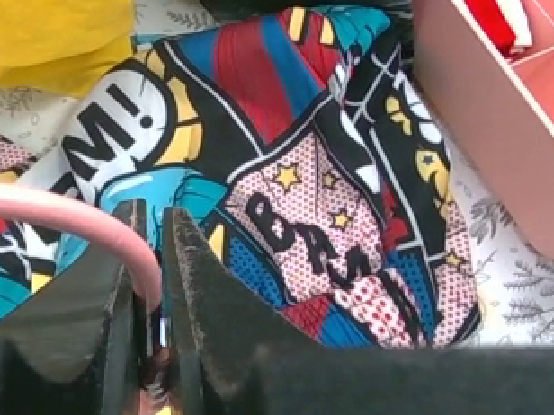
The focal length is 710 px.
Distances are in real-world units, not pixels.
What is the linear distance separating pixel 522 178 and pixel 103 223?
1.205ft

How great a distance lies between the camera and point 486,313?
17.06 inches

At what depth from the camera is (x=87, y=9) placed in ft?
0.952

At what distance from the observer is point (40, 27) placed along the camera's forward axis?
11.54 inches

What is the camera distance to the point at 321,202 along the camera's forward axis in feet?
1.182

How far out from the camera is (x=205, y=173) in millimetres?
372

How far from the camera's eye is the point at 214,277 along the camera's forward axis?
0.338 ft

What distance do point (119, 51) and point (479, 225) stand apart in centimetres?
24.1

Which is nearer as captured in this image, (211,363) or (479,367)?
(479,367)

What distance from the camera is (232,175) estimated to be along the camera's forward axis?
0.368 metres

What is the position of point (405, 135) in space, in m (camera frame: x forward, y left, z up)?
(0.419, -0.072, 0.042)

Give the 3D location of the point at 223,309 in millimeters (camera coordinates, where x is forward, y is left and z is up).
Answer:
(91, 7, -13)

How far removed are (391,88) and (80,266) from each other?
34.1 centimetres

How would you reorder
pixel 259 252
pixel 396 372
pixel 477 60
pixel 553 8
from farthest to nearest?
pixel 553 8
pixel 477 60
pixel 259 252
pixel 396 372

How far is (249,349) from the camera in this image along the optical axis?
78mm

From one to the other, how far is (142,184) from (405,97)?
6.41 inches

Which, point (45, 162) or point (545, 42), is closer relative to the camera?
point (45, 162)

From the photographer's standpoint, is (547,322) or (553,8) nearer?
(547,322)

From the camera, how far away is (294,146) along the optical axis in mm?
367

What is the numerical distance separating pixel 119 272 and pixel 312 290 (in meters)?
0.245

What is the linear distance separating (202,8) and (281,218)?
0.187m

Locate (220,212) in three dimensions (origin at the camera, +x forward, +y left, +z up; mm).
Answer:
(362, 29, -3)

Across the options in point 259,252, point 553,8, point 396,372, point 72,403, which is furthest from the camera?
point 553,8
